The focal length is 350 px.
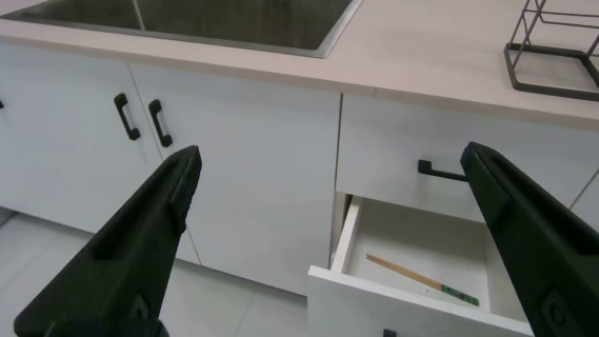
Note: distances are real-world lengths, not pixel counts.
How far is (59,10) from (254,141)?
0.577 metres

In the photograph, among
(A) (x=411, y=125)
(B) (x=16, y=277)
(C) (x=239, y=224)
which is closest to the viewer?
(A) (x=411, y=125)

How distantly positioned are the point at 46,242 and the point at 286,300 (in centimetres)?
85.0

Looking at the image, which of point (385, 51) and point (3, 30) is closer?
point (385, 51)

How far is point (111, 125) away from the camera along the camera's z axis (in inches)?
29.05

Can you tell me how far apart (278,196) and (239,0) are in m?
0.550

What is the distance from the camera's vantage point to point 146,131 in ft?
2.336

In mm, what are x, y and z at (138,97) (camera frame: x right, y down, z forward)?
(-304, -134, 660)

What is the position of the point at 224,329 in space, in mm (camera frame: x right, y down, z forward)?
(-213, 460, 971)

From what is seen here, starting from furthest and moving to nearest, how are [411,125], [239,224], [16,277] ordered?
[16,277], [239,224], [411,125]

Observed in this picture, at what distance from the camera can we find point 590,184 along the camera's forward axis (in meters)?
0.493

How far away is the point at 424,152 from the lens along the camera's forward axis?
0.546m

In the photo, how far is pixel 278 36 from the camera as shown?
926 millimetres

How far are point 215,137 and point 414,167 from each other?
0.371 meters

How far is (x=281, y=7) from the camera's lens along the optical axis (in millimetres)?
892

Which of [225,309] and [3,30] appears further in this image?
[225,309]

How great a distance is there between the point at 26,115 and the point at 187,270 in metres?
0.595

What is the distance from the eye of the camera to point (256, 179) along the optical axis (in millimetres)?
701

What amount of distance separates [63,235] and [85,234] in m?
0.077

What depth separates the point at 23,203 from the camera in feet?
3.597

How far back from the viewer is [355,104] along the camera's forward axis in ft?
1.740

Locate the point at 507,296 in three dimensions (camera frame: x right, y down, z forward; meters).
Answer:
(0.381, 0.234, 0.604)

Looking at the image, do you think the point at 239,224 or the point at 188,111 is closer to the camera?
the point at 188,111
